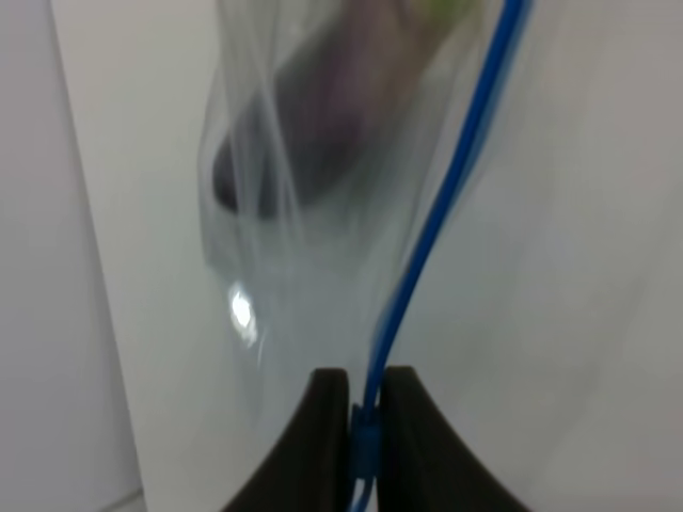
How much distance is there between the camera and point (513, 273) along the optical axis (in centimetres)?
22.5

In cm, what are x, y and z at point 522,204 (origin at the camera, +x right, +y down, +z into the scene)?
(6.2, -1.6, 22.0)

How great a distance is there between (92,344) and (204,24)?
0.193m

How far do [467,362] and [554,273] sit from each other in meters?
0.050

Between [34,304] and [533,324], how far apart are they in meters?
0.274

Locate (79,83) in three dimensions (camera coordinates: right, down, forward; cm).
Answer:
(-14.4, -9.3, 36.1)

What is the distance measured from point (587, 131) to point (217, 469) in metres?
0.244

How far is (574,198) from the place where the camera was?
207 mm

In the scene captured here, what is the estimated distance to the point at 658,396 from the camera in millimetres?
203

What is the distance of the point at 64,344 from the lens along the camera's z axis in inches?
14.54

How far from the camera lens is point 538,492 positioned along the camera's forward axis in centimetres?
23.1

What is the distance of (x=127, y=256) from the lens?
0.361 meters

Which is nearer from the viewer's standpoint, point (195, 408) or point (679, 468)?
point (679, 468)

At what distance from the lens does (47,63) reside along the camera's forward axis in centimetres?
35.7

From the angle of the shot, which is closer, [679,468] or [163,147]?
[679,468]

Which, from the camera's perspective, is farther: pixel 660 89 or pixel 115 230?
pixel 115 230

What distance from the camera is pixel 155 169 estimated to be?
33.3 cm

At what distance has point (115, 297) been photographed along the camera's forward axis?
37.4 cm

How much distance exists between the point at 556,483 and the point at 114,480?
26.6 centimetres

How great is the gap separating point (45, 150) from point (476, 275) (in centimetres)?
25.6

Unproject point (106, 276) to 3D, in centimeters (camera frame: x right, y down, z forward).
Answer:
(-13.4, 1.4, 37.4)
